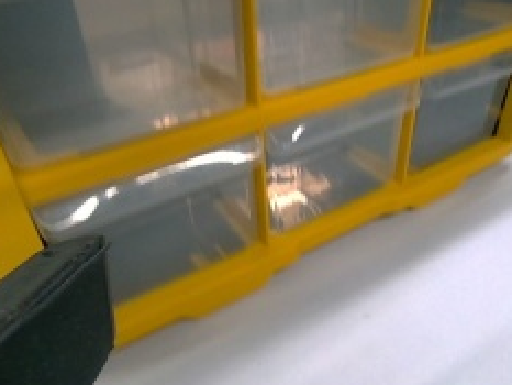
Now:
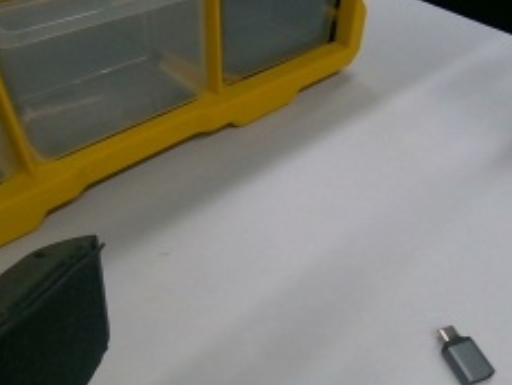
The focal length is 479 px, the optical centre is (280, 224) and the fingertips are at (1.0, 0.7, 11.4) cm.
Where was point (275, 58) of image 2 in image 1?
[447, 152]
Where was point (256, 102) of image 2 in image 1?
[431, 189]
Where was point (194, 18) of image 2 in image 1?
[393, 126]
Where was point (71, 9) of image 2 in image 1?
[322, 128]
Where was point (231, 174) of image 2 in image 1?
[414, 252]
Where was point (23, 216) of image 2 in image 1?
[257, 277]
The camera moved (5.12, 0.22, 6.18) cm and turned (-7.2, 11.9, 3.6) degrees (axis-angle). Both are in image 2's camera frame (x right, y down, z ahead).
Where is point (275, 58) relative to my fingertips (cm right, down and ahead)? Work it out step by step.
In image 1: (447, 152)
Lens distortion: small
With the camera's turn undone = (447, 152) rotated by (7.2, -11.9, -3.6) degrees = (338, 87)
Disparity in x = 338 - 275 = 63 px
Pixels from centre = 338 - 280 = 58 px
Depth = (focal length * move right - pixels from centre * move ahead) / disparity = (479 * 5.12 - 58 * 6.18) / 63 = (2452.48 - 358.44) / 63 = 2094.04 / 63 = 33.2 cm
Right of the camera = (x - centre x) * depth / focal length = (275 - 280) * 33.2 / 479 = -0.3 cm
Down from the camera = (y - centre y) * depth / focal length = (58 - 224) * 33.2 / 479 = -11.5 cm
From the fingertips = (right, down, depth) - fingertips = (-0.3, -11.5, 33.2) - (1.0, 0.7, 11.4) = (-1.3, -12.2, 21.8) cm
Between the fingers? no
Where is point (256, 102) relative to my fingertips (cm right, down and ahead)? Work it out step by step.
In image 1: (431, 189)
Lens distortion: small
With the camera's turn undone = (431, 189) rotated by (7.2, -11.9, -3.6) degrees = (324, 124)
Disparity in x = 324 - 256 = 68 px
Pixels from centre = 324 - 280 = 44 px
Depth = (focal length * move right - pixels from centre * move ahead) / disparity = (479 * 5.12 - 44 * 6.18) / 68 = (2452.48 - 271.92) / 68 = 2180.56 / 68 = 32.1 cm
Right of the camera = (x - centre x) * depth / focal length = (256 - 280) * 32.1 / 479 = -1.6 cm
Down from the camera = (y - centre y) * depth / focal length = (102 - 224) * 32.1 / 479 = -8.2 cm
From the fingertips = (right, down, depth) - fingertips = (-1.6, -8.2, 32.1) - (1.0, 0.7, 11.4) = (-2.6, -8.9, 20.7) cm
Between the fingers? no
